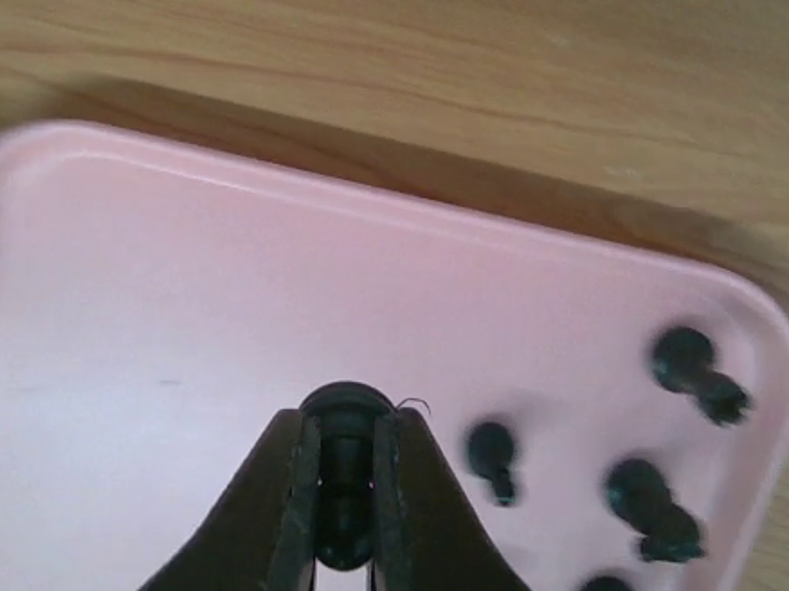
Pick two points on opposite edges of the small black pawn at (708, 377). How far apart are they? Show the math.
Actual size ≈ 2.8 cm
Edge pixels: (658, 342), (750, 408)
Size in the image = √((750 − 658)² + (408 − 342)²) = 113 px
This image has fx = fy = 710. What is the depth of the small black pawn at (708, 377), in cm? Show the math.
Depth = focal length × actual size ÷ size in the image = 710 × 2.8 ÷ 113 = 17.6 cm
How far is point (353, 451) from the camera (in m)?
0.092
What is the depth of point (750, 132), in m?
0.176
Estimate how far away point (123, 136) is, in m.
0.171
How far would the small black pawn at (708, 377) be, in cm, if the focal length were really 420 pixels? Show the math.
Depth = focal length × actual size ÷ size in the image = 420 × 2.8 ÷ 113 = 10.4 cm
